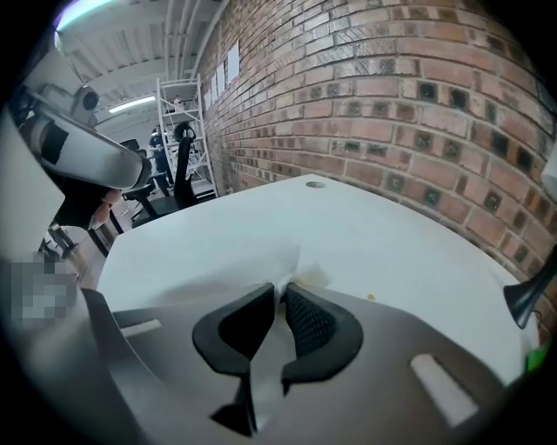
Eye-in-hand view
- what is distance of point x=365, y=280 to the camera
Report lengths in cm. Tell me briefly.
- Roughly 11.9 centimeters.
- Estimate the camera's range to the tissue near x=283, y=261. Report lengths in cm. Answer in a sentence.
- Its depth is about 14.9 centimeters.
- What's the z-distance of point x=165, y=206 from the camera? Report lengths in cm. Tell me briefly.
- 86.0 centimeters.
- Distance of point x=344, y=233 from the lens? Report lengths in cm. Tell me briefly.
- Depth: 18.6 centimeters.
